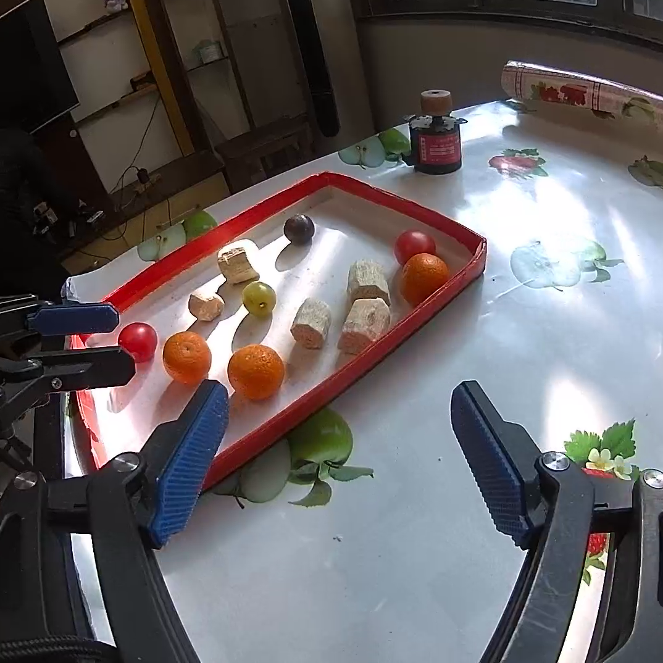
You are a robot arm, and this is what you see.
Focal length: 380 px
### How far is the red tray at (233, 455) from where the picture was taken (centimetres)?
The camera is 17.9 cm from the red tray at (233, 455).

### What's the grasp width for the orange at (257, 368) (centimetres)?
About 3.4 cm.

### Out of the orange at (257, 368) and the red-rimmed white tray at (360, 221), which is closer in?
The orange is in front.

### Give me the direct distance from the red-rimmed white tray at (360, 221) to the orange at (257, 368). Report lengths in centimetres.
They're about 18.9 cm apart.

